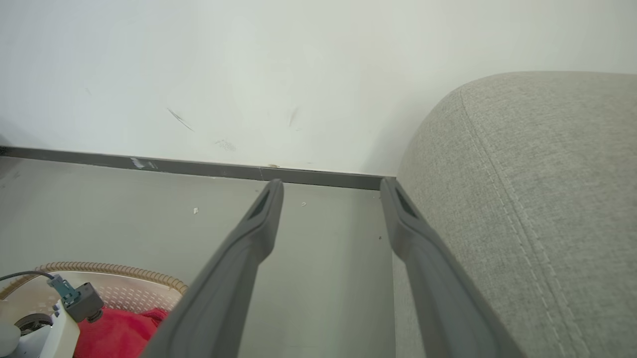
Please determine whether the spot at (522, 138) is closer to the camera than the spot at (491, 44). Yes
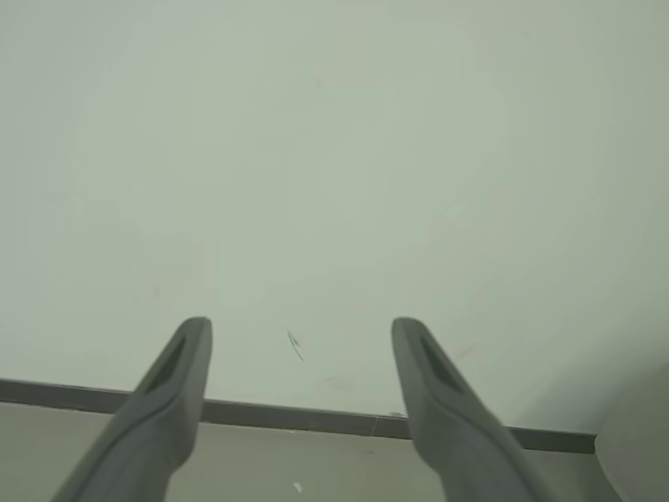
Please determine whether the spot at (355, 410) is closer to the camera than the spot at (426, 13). No
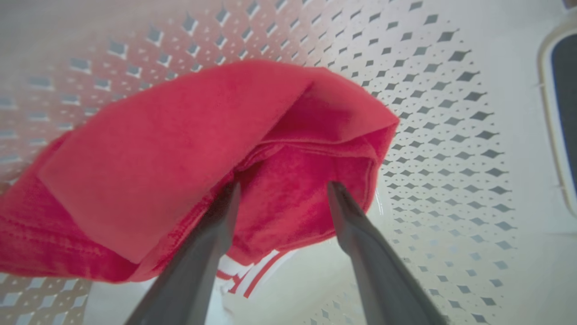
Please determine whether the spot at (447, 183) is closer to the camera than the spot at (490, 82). No
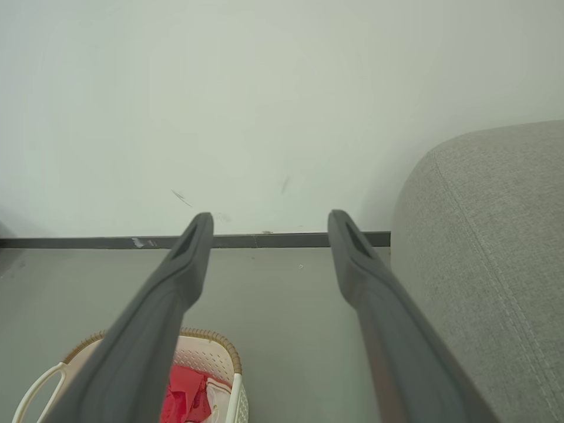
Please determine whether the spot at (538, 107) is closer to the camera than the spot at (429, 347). No
